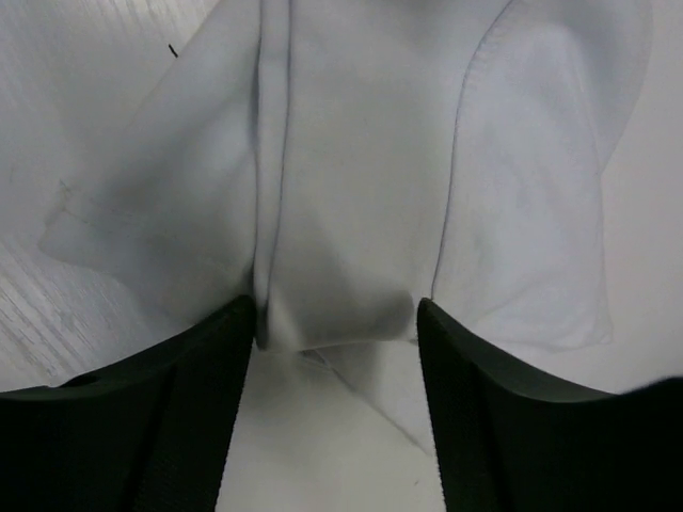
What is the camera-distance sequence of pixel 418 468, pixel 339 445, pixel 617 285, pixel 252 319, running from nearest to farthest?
pixel 252 319
pixel 339 445
pixel 418 468
pixel 617 285

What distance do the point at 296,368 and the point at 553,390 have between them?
13.2cm

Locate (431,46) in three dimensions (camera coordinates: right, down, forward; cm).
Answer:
(2.7, -6.9, 14.0)

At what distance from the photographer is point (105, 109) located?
11.6cm

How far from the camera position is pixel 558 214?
170 mm

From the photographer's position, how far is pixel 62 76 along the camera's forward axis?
0.357 feet

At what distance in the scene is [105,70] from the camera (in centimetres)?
11.3

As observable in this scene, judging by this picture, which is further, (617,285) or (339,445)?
(617,285)

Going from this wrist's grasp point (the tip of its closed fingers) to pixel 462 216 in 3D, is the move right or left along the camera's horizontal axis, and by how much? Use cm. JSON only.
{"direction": "right", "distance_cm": 4.7}

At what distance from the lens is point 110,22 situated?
10.9 centimetres

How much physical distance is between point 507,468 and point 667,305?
37.9cm

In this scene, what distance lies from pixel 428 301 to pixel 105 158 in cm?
10.8

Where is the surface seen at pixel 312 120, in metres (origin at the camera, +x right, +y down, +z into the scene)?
(-0.012, -0.041, 0.129)

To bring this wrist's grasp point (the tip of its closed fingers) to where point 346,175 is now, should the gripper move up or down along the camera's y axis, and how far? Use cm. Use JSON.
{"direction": "up", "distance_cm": 4.5}

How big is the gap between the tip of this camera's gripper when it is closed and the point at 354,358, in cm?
4.1

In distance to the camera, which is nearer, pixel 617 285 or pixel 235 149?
pixel 235 149

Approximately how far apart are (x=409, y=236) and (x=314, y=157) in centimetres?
4.4

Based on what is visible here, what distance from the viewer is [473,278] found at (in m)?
0.16

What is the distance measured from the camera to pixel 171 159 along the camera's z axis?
12.8 cm

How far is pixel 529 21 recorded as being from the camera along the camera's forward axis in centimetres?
14.7

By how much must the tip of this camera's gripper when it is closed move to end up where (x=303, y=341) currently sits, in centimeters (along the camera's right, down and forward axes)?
(-1.1, 1.3, 0.3)

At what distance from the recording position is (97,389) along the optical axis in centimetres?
6.7

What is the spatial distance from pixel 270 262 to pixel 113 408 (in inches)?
3.16

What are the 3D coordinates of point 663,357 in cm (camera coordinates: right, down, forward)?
(29.9, 10.0, 39.6)

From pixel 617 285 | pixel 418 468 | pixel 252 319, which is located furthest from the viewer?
pixel 617 285

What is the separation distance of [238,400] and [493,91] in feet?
0.44

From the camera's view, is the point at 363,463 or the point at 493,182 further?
the point at 363,463
